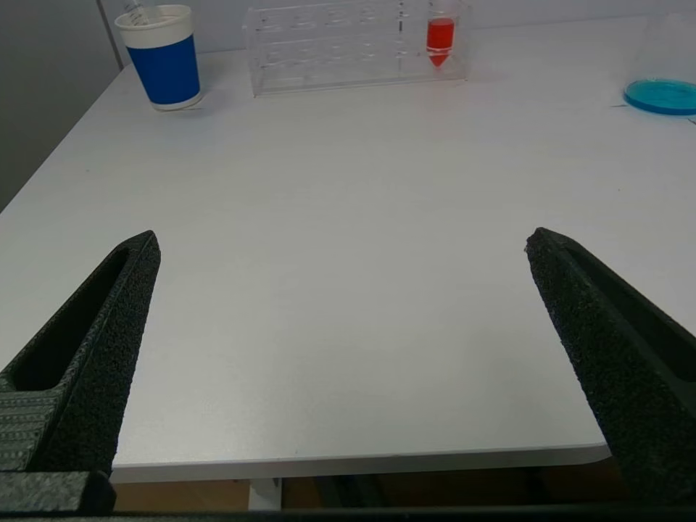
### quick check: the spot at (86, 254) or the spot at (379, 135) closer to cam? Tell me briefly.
The spot at (86, 254), by the look of it.

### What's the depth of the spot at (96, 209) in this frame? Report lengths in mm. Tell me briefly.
Somewhere near 372 millimetres.

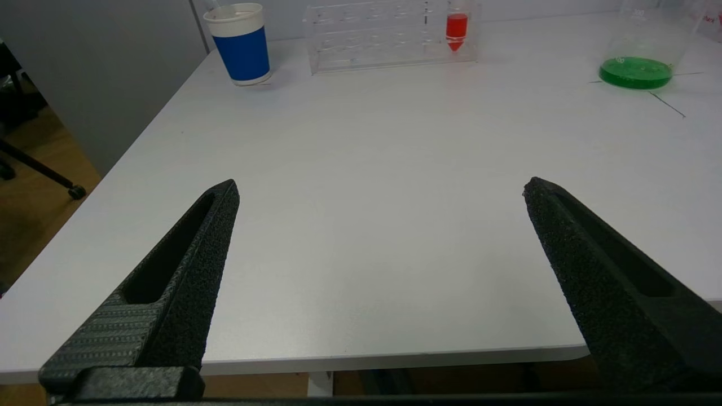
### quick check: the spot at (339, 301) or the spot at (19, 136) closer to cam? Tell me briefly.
The spot at (339, 301), by the look of it.

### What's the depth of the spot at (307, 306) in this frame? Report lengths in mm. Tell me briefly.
Somewhere near 246 millimetres.

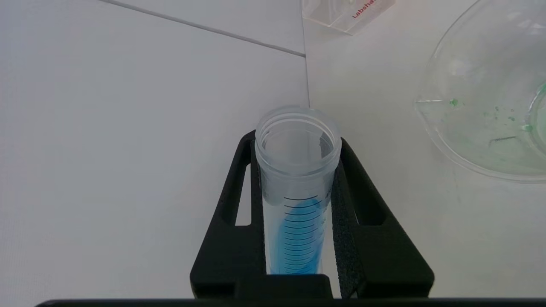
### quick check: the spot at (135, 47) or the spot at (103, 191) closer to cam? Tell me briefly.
The spot at (103, 191), by the look of it.

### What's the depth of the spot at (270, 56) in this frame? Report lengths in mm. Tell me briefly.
Somewhere near 394 millimetres.

